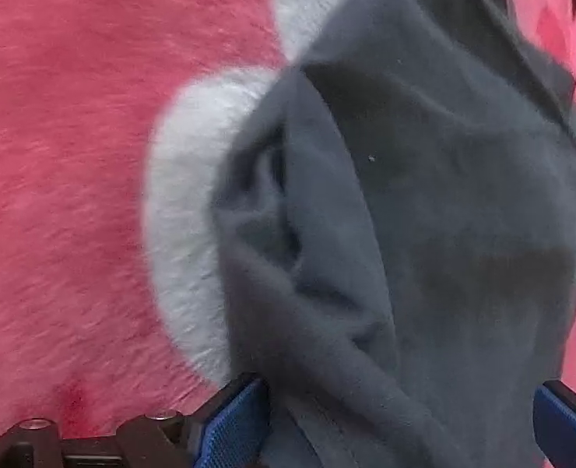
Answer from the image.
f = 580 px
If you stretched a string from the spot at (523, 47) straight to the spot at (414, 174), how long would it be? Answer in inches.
~2.9 inches

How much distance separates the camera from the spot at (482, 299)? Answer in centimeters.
21.6 centimeters from the camera.

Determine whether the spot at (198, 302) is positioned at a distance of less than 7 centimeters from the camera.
No.

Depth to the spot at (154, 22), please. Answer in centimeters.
Somewhere near 14.0 centimeters.

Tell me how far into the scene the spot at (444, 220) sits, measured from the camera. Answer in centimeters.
Close to 18.7 centimeters.

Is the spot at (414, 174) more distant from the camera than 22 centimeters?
No.

